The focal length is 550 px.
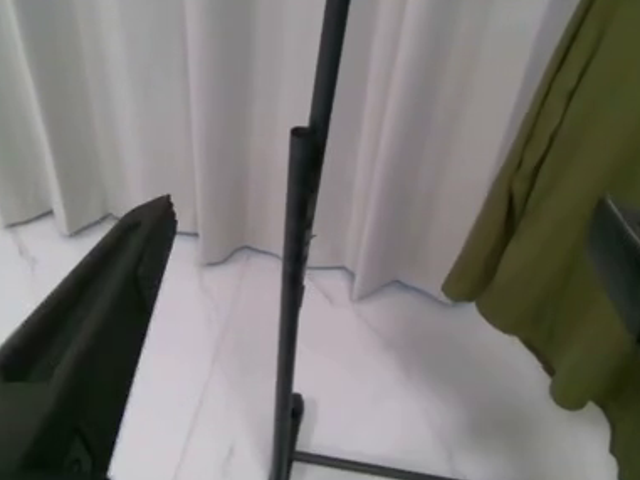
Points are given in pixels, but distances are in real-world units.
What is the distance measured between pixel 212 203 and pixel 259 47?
395 millimetres

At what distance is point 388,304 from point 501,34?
0.685m

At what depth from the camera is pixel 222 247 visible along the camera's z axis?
1.419m

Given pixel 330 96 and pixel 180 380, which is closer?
pixel 330 96

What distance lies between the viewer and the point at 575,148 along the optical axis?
2.050 feet

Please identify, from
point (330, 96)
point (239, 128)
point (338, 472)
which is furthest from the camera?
point (239, 128)

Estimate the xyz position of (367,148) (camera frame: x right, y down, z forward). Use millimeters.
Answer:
(108, -210, 1245)

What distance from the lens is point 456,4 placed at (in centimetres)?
101.4

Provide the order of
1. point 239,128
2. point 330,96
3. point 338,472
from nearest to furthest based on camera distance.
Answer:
point 330,96 → point 338,472 → point 239,128

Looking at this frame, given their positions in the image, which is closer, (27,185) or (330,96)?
(330,96)

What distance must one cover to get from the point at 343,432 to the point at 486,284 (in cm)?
45.2

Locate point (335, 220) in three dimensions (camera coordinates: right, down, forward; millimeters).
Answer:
(38, -48, 1382)

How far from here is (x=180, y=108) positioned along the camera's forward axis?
1.228 metres

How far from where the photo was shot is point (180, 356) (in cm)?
118.4

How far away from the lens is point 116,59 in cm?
115.3

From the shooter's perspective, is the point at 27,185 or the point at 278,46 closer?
the point at 278,46

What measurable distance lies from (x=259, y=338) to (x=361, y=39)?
0.695 metres

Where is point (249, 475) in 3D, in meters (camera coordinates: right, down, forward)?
(-0.130, 0.436, 1.005)

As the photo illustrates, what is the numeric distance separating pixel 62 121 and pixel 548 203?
1064 millimetres

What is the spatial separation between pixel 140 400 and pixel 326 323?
44.9 centimetres

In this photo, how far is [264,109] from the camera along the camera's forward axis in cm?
124.0

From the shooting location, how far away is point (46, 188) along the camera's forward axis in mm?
1380

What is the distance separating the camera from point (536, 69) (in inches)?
41.09
